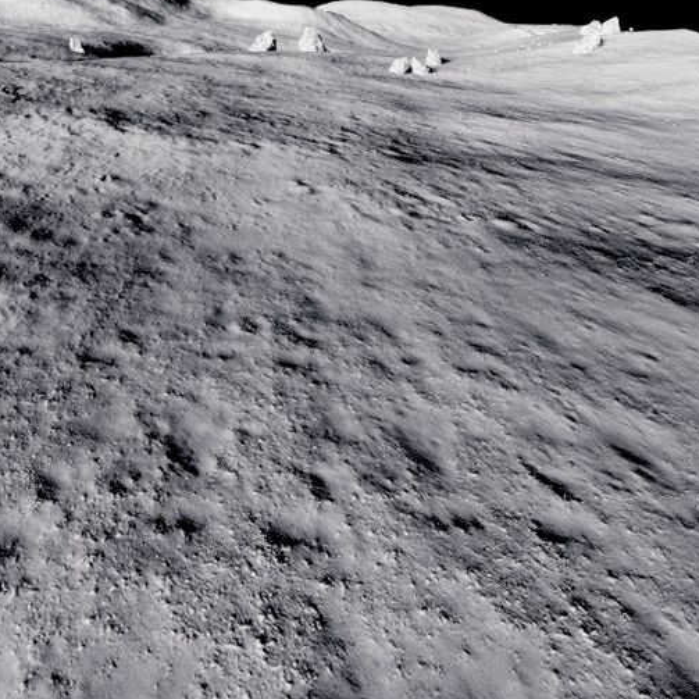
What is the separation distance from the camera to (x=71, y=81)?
3975 cm

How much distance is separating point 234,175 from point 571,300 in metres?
15.7

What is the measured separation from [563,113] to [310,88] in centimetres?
2803

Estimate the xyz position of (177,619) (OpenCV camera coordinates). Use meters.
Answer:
(-2.11, 3.30, 5.28)

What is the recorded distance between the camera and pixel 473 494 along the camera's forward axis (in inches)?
291

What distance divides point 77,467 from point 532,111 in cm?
5509

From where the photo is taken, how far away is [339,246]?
602 inches

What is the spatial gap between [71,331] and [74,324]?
0.96ft

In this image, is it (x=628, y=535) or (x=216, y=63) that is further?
(x=216, y=63)

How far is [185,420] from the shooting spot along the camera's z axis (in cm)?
795

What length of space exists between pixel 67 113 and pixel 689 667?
38159mm

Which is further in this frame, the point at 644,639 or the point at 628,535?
the point at 628,535

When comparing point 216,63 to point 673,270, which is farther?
point 216,63

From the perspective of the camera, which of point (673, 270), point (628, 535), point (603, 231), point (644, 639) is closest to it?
point (644, 639)

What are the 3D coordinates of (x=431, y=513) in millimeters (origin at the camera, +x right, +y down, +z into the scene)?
(1270, 2571, 6984)

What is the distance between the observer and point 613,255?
684 inches

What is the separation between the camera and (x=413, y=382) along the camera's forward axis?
379 inches

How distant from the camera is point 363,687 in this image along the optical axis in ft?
16.3

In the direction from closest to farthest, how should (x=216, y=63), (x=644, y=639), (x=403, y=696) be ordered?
(x=403, y=696), (x=644, y=639), (x=216, y=63)

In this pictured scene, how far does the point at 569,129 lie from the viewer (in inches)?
1629

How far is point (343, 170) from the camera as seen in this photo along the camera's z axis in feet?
78.2

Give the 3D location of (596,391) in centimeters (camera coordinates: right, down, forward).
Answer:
(546, 93, 1013)

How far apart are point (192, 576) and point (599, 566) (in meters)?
5.78
